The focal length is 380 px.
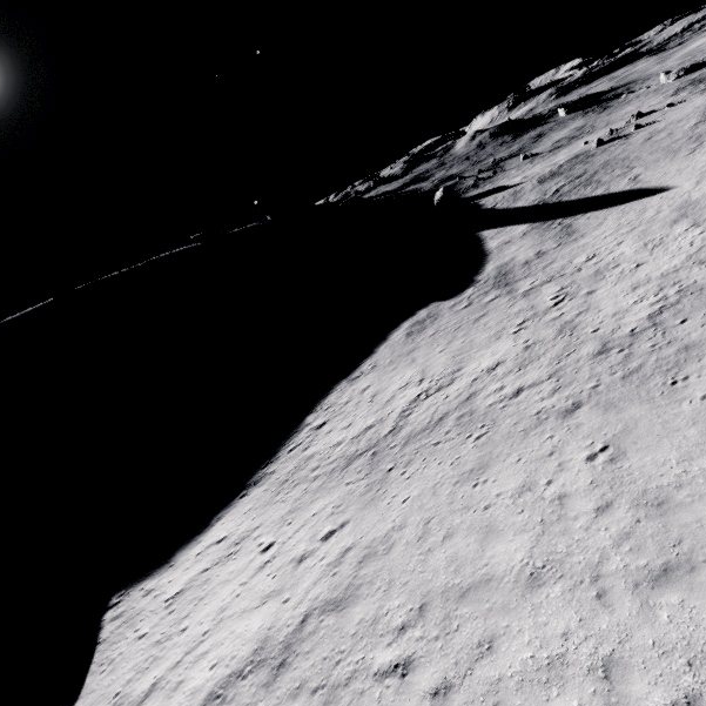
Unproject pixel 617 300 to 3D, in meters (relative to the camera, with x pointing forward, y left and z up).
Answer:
(19.02, -13.20, 2.61)

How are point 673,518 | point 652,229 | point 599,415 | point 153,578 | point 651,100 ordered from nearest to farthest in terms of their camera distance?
point 673,518
point 599,415
point 153,578
point 652,229
point 651,100

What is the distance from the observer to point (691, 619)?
22.5ft

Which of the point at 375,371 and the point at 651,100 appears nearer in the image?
the point at 375,371

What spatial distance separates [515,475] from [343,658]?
7.18 m

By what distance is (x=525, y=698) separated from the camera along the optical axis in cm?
708

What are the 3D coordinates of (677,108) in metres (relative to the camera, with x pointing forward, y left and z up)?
(50.14, -42.37, 31.87)

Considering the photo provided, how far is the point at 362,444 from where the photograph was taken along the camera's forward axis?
19.3 m

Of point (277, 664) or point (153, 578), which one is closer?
point (277, 664)

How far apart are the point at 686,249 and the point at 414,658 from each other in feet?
77.0

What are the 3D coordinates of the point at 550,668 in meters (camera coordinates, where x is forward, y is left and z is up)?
(7.27, -3.81, -6.11)

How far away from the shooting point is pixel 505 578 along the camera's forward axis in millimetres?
9297

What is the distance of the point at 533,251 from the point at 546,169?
99.8ft

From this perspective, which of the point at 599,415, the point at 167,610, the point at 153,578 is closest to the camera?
the point at 599,415

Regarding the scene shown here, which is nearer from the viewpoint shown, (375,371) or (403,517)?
(403,517)

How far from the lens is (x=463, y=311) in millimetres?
28361

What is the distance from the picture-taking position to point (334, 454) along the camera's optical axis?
2009 centimetres

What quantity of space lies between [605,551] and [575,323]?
1297 cm

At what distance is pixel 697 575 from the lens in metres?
7.38

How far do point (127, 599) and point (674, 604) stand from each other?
21.4 m

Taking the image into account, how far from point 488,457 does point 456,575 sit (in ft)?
14.9

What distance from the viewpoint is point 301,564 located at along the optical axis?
14.0m

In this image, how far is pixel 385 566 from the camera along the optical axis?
38.2 ft
